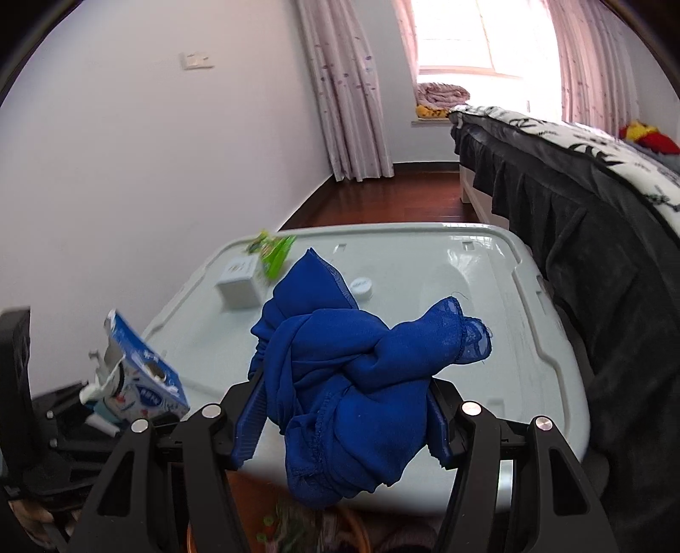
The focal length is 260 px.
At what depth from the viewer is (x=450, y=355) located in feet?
0.26

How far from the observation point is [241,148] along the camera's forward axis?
36.78 inches

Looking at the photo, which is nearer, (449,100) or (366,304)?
(366,304)

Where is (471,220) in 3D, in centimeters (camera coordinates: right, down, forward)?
(67.5, -38.9, 121.3)

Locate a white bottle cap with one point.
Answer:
(362,287)

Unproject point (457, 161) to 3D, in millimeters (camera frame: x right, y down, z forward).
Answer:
(952, -1113, 1811)

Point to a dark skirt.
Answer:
[586,221]

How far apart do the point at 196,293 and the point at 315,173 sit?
148.7cm

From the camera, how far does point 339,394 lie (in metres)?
0.09

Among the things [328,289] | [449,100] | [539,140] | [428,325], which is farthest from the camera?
[449,100]

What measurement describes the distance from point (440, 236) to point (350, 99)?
1.72 meters

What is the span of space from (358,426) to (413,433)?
19mm

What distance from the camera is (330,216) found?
1.55 metres

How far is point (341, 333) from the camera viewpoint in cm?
9.4

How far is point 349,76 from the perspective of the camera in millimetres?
1398

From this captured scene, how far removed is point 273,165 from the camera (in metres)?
1.19

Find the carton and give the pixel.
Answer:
(141,378)

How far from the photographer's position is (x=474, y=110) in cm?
72.3

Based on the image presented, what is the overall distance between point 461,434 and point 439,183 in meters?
1.95

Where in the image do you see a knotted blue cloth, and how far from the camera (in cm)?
(352, 370), 8.8 cm

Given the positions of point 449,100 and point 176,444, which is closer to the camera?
point 176,444
